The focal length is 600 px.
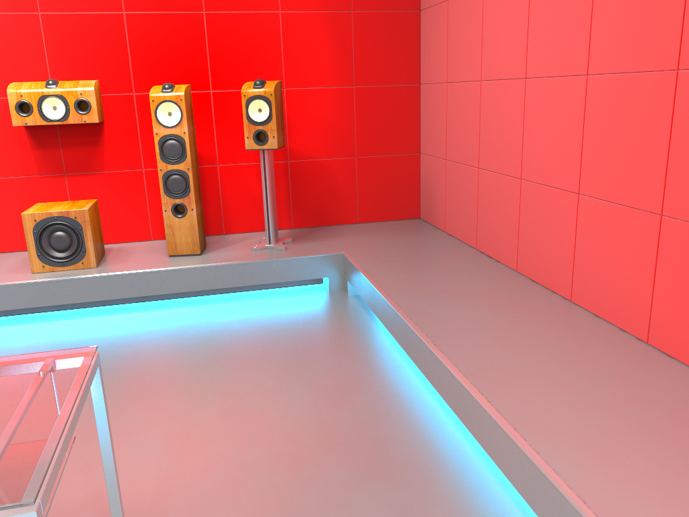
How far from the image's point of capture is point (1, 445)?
959 mm

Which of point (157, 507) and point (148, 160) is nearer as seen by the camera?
point (157, 507)

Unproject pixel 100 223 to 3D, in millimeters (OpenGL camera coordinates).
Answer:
(-1566, 227, -3831)

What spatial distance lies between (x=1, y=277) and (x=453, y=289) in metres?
2.58

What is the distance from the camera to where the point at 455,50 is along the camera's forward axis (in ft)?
12.2

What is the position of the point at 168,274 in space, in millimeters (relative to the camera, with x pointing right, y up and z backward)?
(-1034, -97, -3505)

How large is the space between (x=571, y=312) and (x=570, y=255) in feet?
0.88

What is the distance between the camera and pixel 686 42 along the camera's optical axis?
1969mm

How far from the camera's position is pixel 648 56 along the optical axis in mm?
2141

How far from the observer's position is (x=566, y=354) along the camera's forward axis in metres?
2.22

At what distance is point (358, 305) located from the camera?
3515 mm

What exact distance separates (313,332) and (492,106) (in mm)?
1590

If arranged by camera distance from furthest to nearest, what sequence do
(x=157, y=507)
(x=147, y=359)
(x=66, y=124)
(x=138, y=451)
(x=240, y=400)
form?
(x=66, y=124)
(x=147, y=359)
(x=240, y=400)
(x=138, y=451)
(x=157, y=507)

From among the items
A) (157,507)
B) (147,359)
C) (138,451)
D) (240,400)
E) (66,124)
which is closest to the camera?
(157,507)

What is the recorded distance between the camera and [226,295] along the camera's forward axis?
378 centimetres

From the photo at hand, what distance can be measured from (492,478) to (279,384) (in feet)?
3.36

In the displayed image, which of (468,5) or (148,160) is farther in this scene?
(148,160)

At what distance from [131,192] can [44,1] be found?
1.27 metres

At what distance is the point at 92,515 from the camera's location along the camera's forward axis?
71.6 inches

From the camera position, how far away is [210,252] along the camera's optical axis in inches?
151

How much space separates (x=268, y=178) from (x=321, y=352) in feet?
4.42

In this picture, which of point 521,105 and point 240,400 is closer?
point 240,400

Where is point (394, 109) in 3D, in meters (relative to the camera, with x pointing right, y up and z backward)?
(0.37, 1.09, -4.37)
